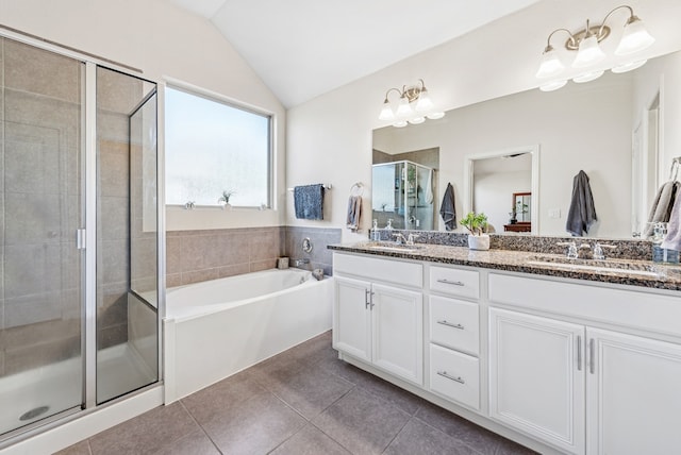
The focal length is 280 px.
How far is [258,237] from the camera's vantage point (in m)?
3.21

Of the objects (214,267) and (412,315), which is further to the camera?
(214,267)

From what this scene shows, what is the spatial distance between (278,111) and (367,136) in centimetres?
133

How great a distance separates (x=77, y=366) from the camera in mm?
1600

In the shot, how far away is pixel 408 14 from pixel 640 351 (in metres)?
2.37

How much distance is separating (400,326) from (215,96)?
277 centimetres

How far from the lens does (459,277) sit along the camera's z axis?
4.88 feet

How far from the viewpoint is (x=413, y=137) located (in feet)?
7.88

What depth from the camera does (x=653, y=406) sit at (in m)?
1.03

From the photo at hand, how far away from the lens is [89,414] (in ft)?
4.84

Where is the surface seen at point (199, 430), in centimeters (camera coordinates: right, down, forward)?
(-76, 109, 150)

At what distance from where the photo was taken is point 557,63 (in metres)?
1.68

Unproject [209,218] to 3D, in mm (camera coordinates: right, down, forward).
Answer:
(-1323, -91, 2797)

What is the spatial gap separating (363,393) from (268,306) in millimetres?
958

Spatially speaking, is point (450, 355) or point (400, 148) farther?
point (400, 148)

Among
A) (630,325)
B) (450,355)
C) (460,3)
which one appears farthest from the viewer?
(460,3)

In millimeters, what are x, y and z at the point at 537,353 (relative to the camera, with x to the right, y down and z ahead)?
(893, 571, 1258)

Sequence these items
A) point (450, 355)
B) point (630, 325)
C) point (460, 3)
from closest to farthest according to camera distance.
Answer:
point (630, 325) < point (450, 355) < point (460, 3)

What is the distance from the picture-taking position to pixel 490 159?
6.51 feet

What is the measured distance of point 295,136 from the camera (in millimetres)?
3334

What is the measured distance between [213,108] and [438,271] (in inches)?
107

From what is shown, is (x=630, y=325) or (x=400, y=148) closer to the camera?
(x=630, y=325)

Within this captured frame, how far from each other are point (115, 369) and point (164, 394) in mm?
352
